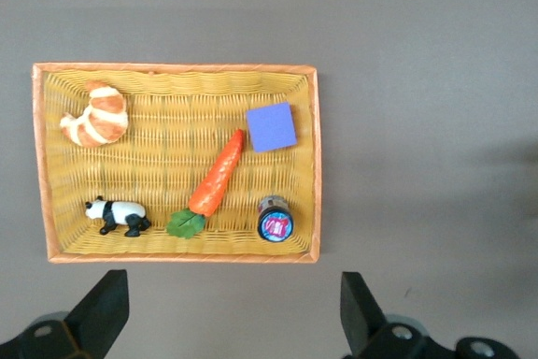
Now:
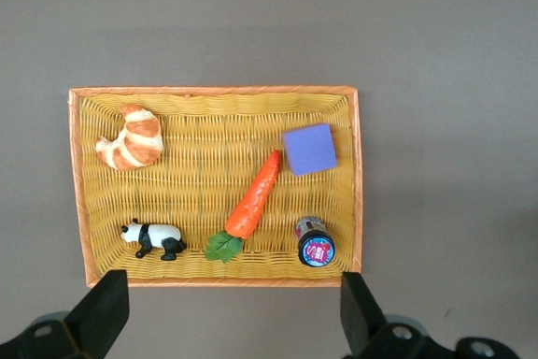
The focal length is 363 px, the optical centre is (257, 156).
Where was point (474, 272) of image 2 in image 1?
[431, 252]
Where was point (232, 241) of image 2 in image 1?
[195, 218]
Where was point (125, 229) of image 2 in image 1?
[89, 205]
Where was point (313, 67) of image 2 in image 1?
[277, 50]
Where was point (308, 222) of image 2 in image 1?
[270, 200]
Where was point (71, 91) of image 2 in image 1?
[35, 65]
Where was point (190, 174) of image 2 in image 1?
[155, 152]
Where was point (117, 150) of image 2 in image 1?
[81, 125]
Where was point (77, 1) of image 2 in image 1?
out of view
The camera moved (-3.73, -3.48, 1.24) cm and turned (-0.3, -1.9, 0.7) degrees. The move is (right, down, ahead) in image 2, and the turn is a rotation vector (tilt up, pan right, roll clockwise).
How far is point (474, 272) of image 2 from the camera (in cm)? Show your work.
In image 1: (431, 252)
Lens distortion: small
Corrected for the turn = (431, 252) rotated by (0.3, 1.9, -0.7) degrees = (447, 249)
Parallax in x = 447 - 474 = -27 px
Pixels from centre = 447 - 257 = 190 px
Depth = (focal length × move right - pixels from centre × move ahead) / parallax = (363 × (-3.73) - 190 × 1.24) / (-27) = (-1353.99 - 235.6) / (-27) = -1589.59 / (-27) = 58.9 cm
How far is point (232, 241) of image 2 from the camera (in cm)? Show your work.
In image 1: (195, 218)
Lens distortion: small
Corrected for the turn = (195, 218) rotated by (0.3, 1.9, -0.7) degrees = (208, 216)
Parallax in y = 216 - 241 = -25 px
Pixels from centre = 216 - 156 = 60 px
Depth = (focal length × move down - pixels from centre × move ahead) / parallax = (363 × (-3.48) - 60 × 1.24) / (-25) = (-1263.24 - 74.4) / (-25) = -1337.64 / (-25) = 53.5 cm
